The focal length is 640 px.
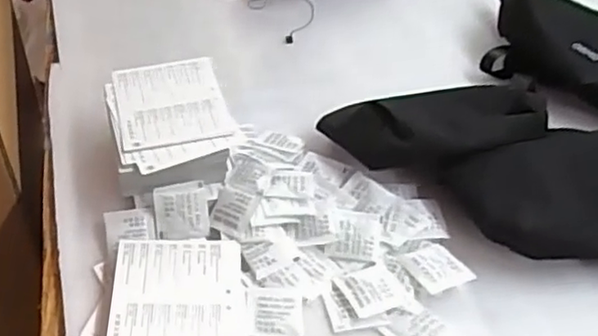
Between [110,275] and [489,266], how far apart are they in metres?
0.28

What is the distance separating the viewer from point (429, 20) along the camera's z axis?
765 millimetres

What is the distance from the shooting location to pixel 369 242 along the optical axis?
524 millimetres

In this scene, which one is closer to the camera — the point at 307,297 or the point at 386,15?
the point at 307,297

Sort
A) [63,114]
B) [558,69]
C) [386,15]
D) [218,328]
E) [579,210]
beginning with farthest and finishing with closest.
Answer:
[386,15] > [558,69] > [63,114] > [579,210] > [218,328]

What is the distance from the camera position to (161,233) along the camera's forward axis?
1.665 feet

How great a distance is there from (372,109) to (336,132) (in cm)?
3.6

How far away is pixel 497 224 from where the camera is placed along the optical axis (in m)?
0.53

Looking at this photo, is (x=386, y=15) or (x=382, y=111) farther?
(x=386, y=15)

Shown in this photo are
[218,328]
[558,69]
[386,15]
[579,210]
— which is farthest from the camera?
[386,15]

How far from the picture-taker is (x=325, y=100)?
2.037ft

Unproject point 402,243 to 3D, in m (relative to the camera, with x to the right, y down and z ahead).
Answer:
(0.077, 0.057, 0.529)

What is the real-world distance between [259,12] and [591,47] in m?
0.34

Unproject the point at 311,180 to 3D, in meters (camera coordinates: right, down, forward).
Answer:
(0.008, 0.010, 0.556)

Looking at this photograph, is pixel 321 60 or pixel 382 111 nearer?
pixel 382 111

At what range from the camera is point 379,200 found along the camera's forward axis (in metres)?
0.54

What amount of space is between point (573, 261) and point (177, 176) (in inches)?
11.86

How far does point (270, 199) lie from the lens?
1.718 ft

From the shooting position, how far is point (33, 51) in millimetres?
1258

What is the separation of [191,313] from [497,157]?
276 millimetres

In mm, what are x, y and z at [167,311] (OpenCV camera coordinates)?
(-94, 102, 453)

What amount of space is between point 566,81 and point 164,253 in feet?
1.41

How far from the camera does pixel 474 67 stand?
695 mm
